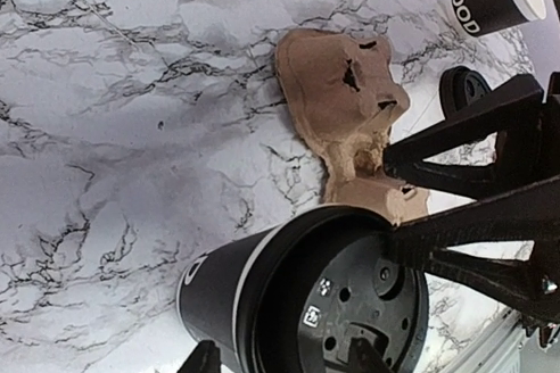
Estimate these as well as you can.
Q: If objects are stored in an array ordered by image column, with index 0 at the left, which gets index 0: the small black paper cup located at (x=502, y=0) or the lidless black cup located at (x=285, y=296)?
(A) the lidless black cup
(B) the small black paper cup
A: (A)
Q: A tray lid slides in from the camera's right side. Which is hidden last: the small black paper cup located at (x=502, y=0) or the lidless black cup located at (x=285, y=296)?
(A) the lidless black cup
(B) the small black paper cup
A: (A)
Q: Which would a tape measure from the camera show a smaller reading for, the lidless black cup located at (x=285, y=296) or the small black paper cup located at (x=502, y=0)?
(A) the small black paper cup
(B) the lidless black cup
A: (B)
